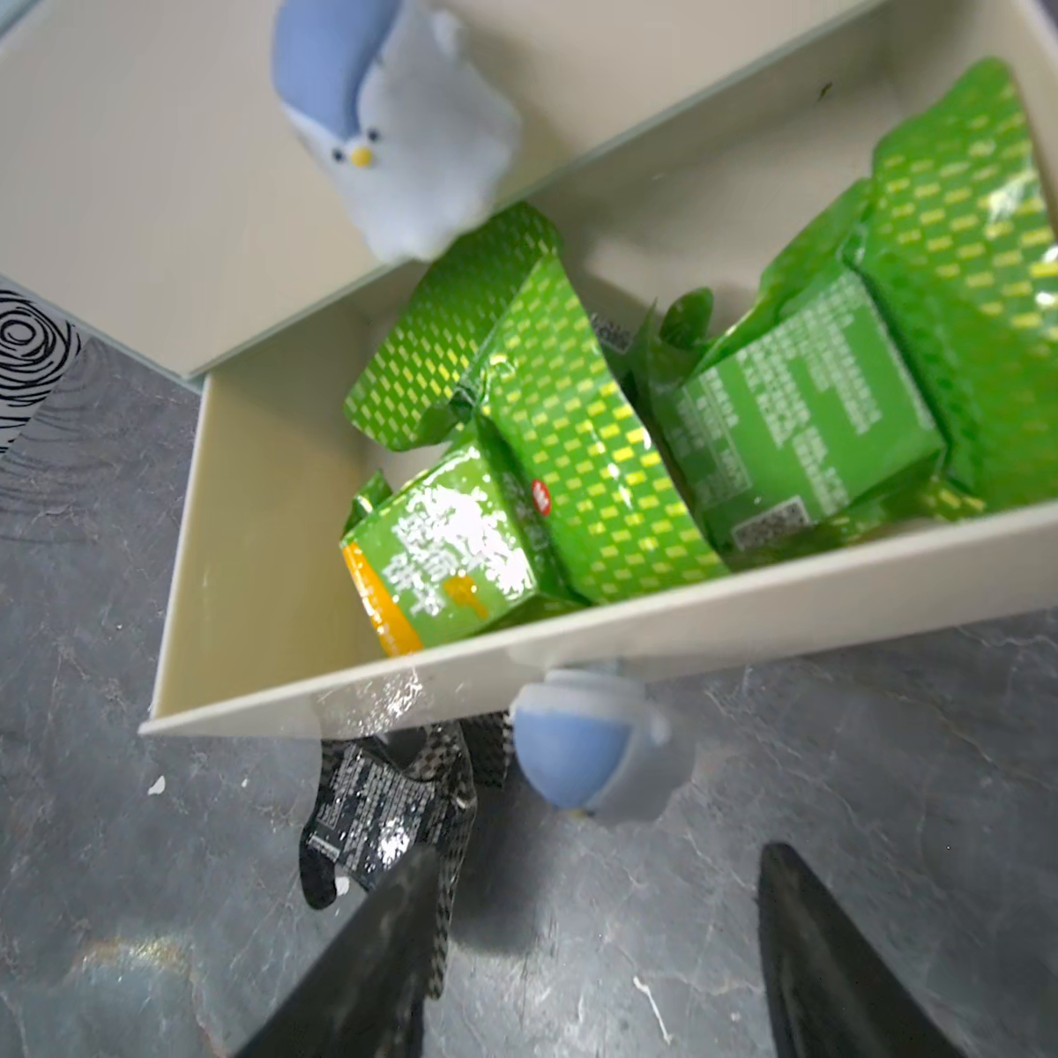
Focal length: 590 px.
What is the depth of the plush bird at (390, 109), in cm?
7.5
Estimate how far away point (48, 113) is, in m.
0.086
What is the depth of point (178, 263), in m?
0.110
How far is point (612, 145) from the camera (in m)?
0.101
